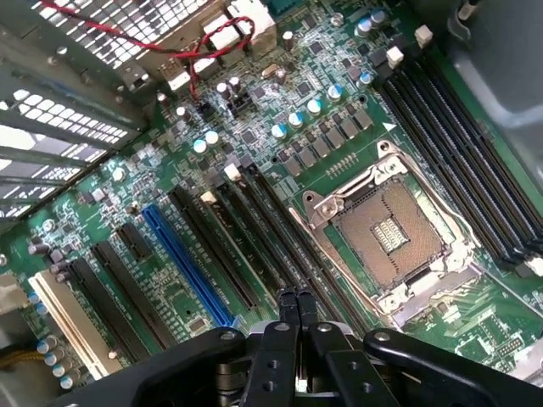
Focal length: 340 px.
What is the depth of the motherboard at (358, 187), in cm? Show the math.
Real span ~ 30.2 cm
Edges: (54, 198), (530, 181)
Span in pixels = sqrt((530 - 54)**2 + (198 - 181)**2) = 476 px
Depth = focal length * real span / span in pixels = 340 * 30.2 / 476 = 21.6 cm
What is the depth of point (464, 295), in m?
0.204
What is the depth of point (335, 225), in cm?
20.6
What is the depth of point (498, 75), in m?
0.183
